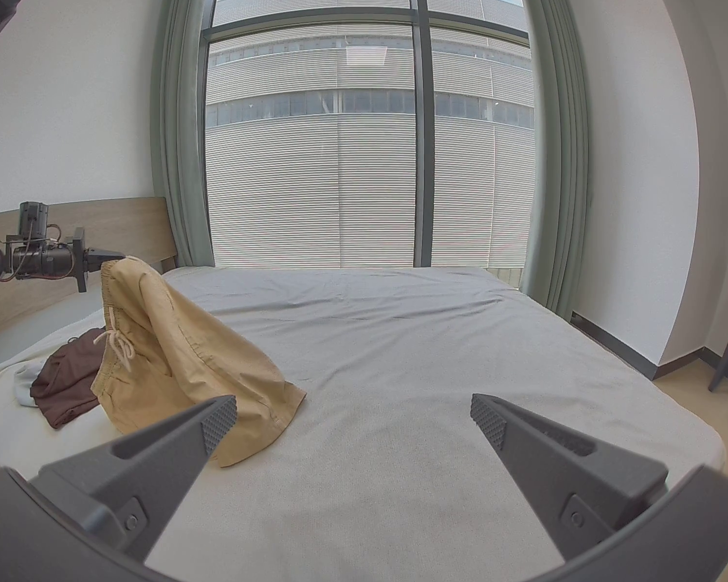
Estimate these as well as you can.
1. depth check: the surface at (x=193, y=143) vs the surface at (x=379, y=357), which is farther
Of the surface at (x=193, y=143) and the surface at (x=379, y=357), the camera is farther from the surface at (x=193, y=143).
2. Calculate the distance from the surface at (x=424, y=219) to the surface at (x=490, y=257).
Between the surface at (x=424, y=219) and the surface at (x=490, y=257), the distance is 51.4 cm.
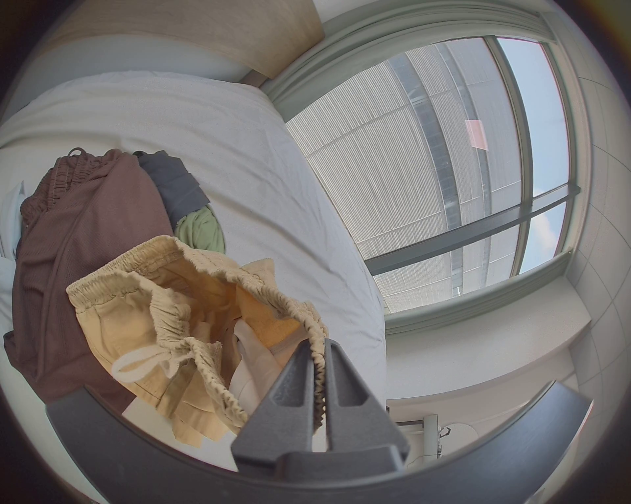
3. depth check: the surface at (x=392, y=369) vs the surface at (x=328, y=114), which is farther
Of the surface at (x=392, y=369) and the surface at (x=328, y=114), the camera is farther from the surface at (x=392, y=369).
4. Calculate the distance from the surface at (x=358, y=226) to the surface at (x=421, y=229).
Between the surface at (x=358, y=226) and the surface at (x=421, y=229), the distance is 53.6 cm.
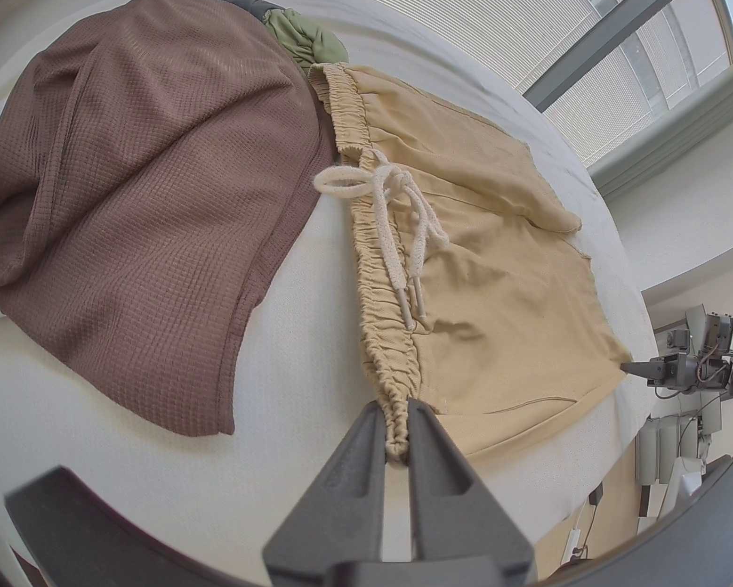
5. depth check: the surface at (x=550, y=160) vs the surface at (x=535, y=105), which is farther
Of the surface at (x=550, y=160) and the surface at (x=535, y=105), the camera is farther from the surface at (x=535, y=105).
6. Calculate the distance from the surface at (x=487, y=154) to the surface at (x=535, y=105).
Between the surface at (x=487, y=154) and the surface at (x=535, y=105), the distance is 129.2 cm.
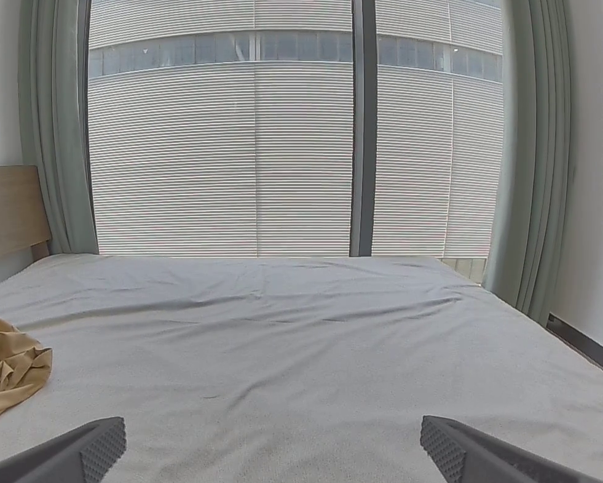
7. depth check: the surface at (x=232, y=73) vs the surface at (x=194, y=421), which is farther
Of the surface at (x=232, y=73) and the surface at (x=194, y=421), the camera is farther from the surface at (x=232, y=73).
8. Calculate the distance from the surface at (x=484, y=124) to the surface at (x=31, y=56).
Between the surface at (x=484, y=124) and the surface at (x=31, y=56), the distance is 229.6 cm.
